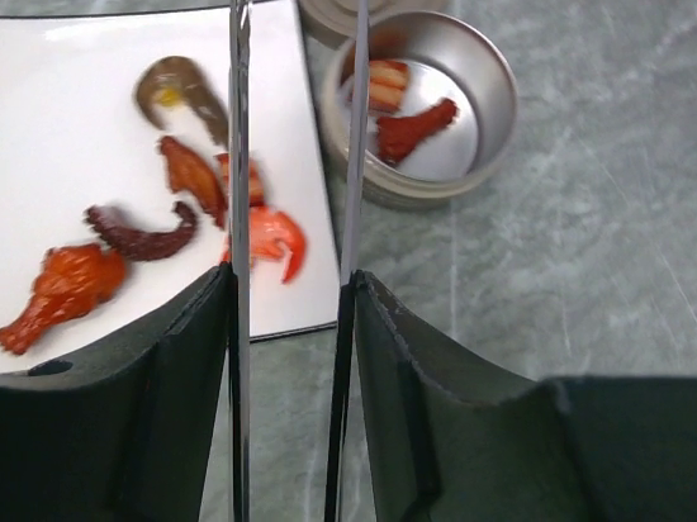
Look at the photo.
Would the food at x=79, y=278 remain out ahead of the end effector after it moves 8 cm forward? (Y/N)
N.
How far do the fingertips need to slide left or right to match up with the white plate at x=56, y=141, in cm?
My estimate is 15.0 cm to the left.
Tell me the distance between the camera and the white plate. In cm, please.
Depth: 29.6 cm.
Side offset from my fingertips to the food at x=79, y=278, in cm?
11.7 cm to the left to line up with the food at x=79, y=278.
